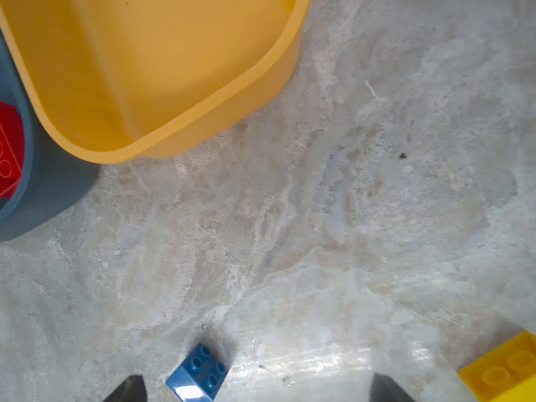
(1) To pick up the blue lego @ (195, 381), how wide is it across? Give it in centimetres.
Solution: roughly 3.1 cm
(2) How far away does the yellow tub @ (145, 65) sit from the point where this was shot? Give it in centimetres.
Solution: Close to 20.3 cm.
(3) Determine the distance from the blue lego @ (195, 381) to the yellow lego @ (524, 381). Give it in centimetres.
Solution: Just about 19.1 cm.
